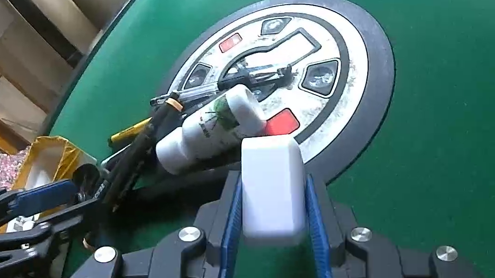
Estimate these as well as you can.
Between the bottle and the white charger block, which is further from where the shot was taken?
the bottle
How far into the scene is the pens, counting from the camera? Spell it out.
one hundred ninety-seven millimetres
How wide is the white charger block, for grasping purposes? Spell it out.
twenty-five millimetres
